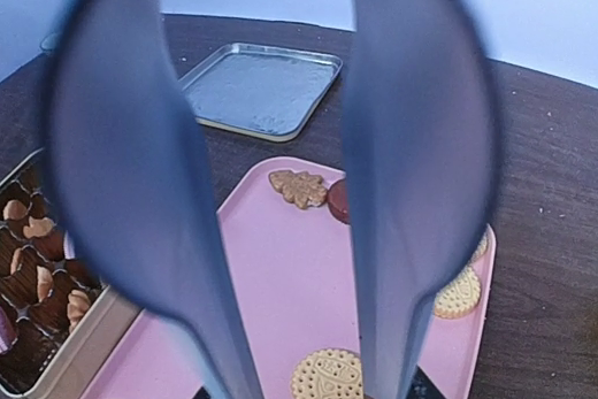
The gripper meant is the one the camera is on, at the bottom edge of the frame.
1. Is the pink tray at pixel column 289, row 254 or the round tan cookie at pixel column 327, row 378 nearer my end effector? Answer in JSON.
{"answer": "round tan cookie"}
